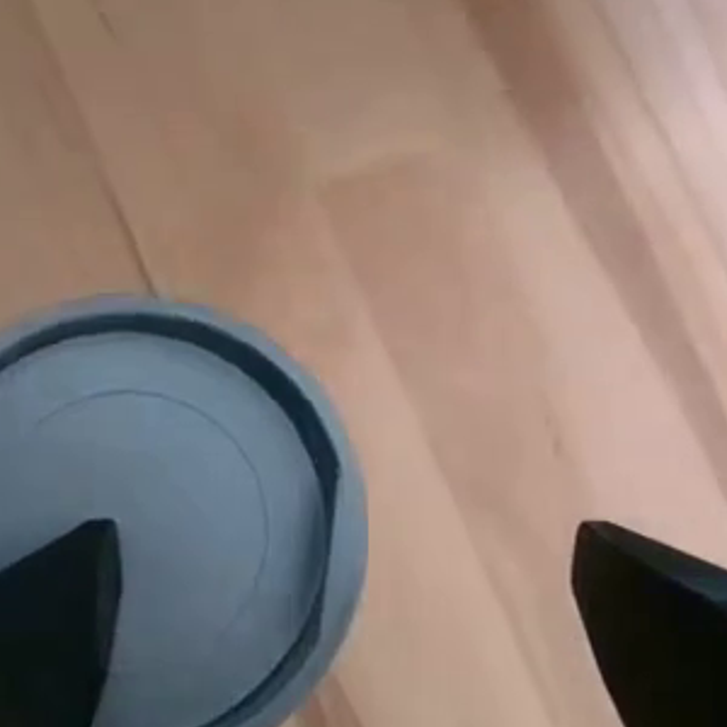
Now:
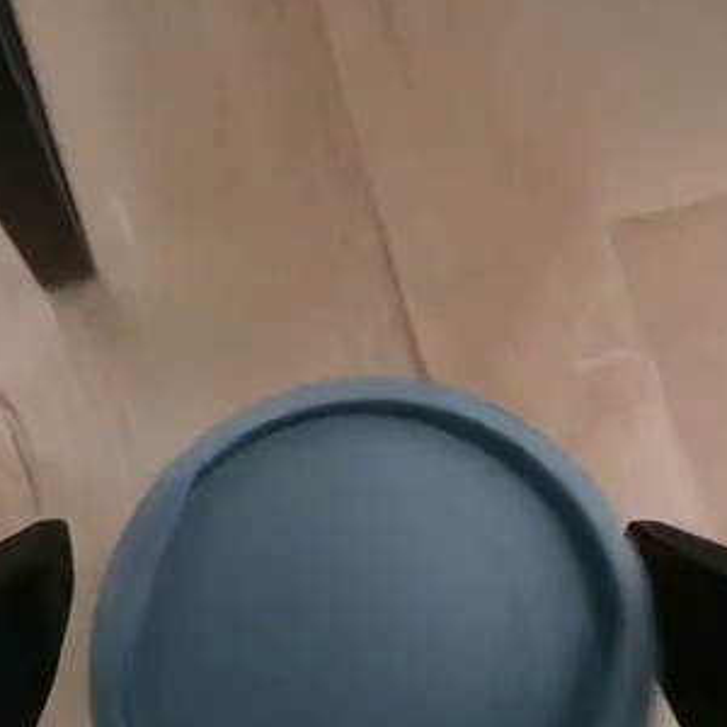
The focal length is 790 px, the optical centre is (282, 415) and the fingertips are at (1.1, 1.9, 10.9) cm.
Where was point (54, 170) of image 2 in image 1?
out of view
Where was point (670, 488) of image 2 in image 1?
[390, 403]
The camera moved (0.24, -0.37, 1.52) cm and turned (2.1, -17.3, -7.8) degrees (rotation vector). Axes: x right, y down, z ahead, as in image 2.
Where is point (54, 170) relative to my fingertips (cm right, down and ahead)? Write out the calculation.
Same point in image 1: out of view, so can't triangulate
Depth by eye ≈ 11.2 cm
Right of the camera = (x - centre x) * depth / focal length = (54 - 282) * 11.2 / 790 = -3.2 cm
Down from the camera = (y - centre y) * depth / focal length = (170 - 415) * 11.2 / 790 = -3.5 cm
Offset = (right, down, depth) - fingertips = (-3.2, -3.5, 11.2) - (1.1, 1.9, 10.9) = (-4.3, -5.4, 0.3) cm
Between the fingers? no
